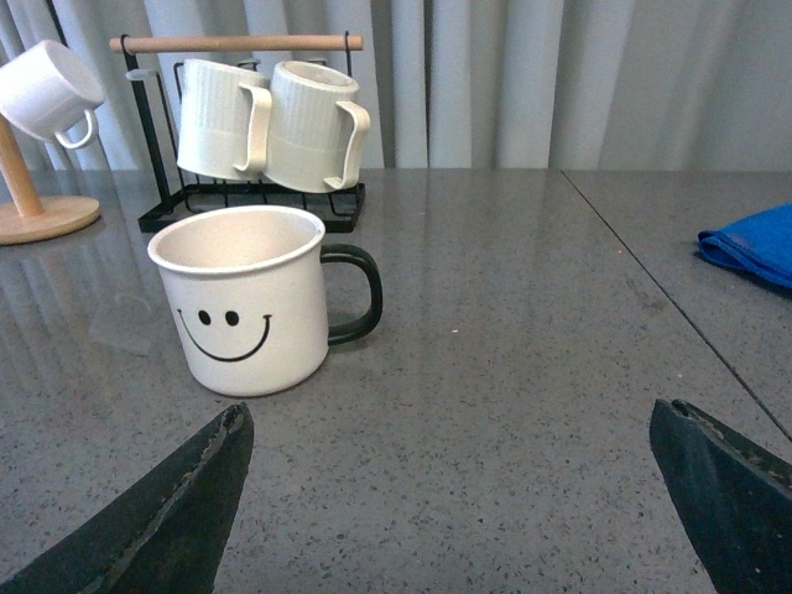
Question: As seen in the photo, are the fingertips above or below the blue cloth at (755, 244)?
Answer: below

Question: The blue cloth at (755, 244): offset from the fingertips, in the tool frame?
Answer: 29.4 centimeters right / 9.4 centimeters down / 30.7 centimeters forward

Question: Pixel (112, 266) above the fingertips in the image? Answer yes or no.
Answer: yes

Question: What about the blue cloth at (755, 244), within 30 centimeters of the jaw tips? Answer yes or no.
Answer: no

